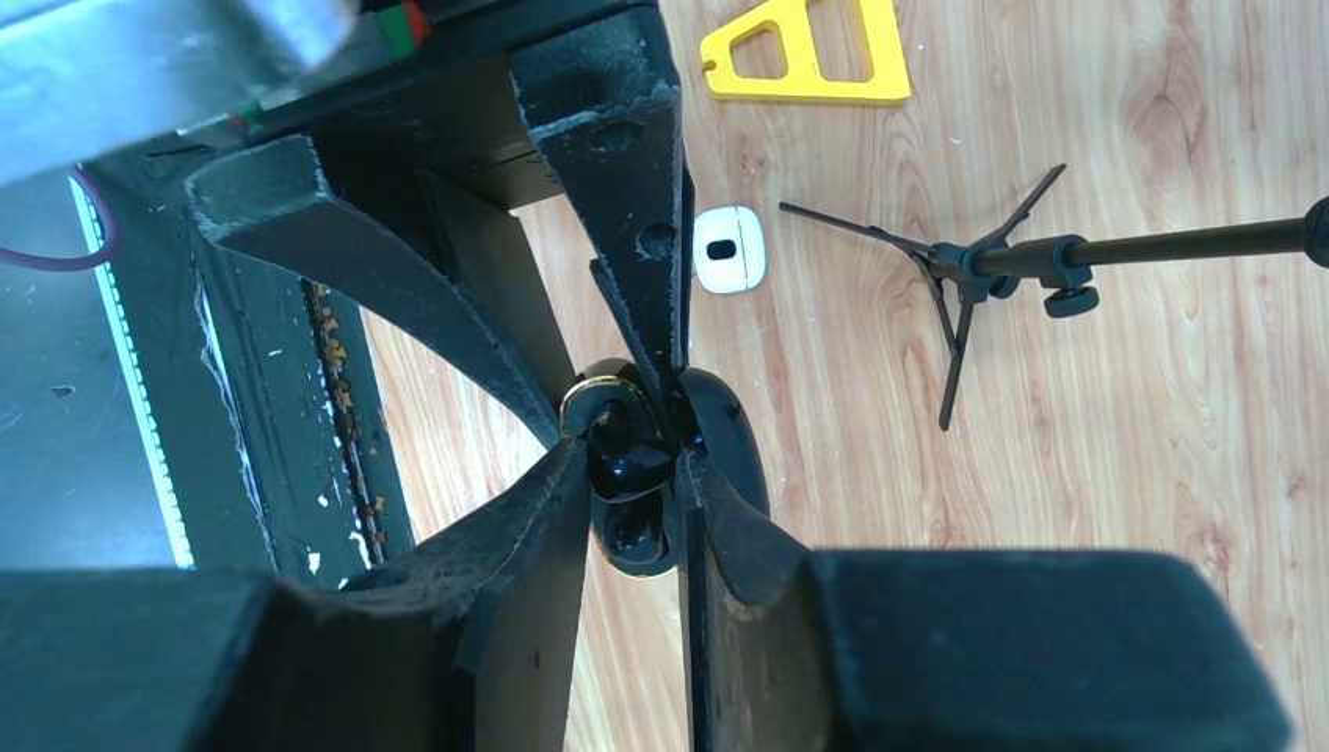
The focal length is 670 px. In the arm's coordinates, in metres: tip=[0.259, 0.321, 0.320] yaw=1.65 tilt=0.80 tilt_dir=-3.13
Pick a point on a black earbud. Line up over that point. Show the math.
Black earbud: pixel (632, 464)
Going straight down, the gripper lands at: (630, 453)
Gap right in the image ≈ 0.000 m
Gap up in the image ≈ 0.000 m
Image right, in the arm's axes = (cos(yaw), sin(yaw)) = (cos(1.65), sin(1.65)) = (-0.079, 0.997)
Image up, in the arm's axes = (-sin(yaw), cos(yaw)) = (-0.997, -0.079)
Move = gap right * image right + gap up * image up = 0.000 * (-0.079, 0.997) + 0.000 * (-0.997, -0.079) = (0.000, 0.000) m
Target = tip + move = (0.259, 0.321) + (0.000, 0.000) = (0.259, 0.321) m
Length of the move = sqrt(0.000^2 + 0.000^2) = 0.000 m
Lined up already (within 0.02 m)? 0.000 < 0.02, so yes
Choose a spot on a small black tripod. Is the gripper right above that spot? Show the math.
Small black tripod: pixel (972, 267)
Going straight down, the gripper lands at: (630, 453)
Gap right in the image ≈ 0.195 m
Gap up in the image ≈ 0.058 m
Image right, in the arm's axes = (cos(yaw), sin(yaw)) = (cos(1.65), sin(1.65)) = (-0.079, 0.997)
Image up, in the arm's axes = (-sin(yaw), cos(yaw)) = (-0.997, -0.079)
Move = gap right * image right + gap up * image up = 0.195 * (-0.079, 0.997) + 0.058 * (-0.997, -0.079) = (-0.073, 0.190) m
Target = tip + move = (0.259, 0.321) + (-0.073, 0.190) = (0.186, 0.511) m
Length of the move = sqrt((-0.073)^2 + 0.190^2) = 0.204 m
Lined up (within 0.02 m)? 0.204 >= 0.02, so no
